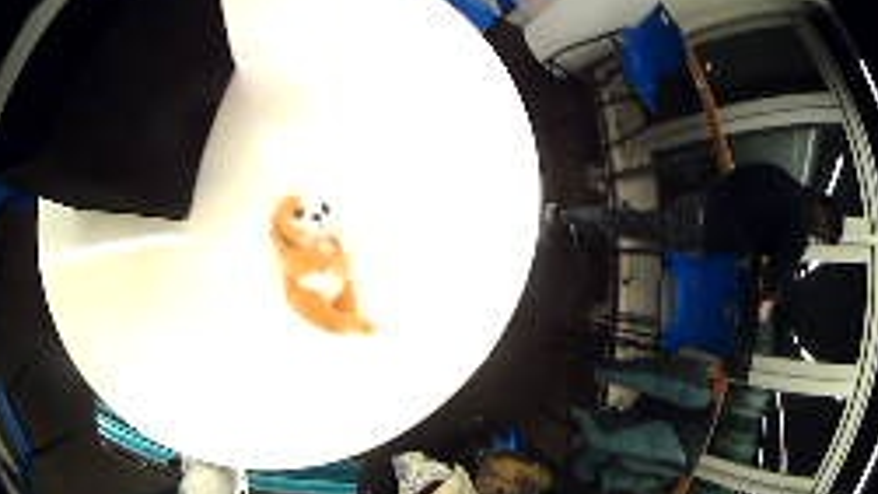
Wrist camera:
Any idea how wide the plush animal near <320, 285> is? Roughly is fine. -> Best guess: 9 cm.
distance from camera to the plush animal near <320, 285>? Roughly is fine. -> I'd estimate 32 cm.
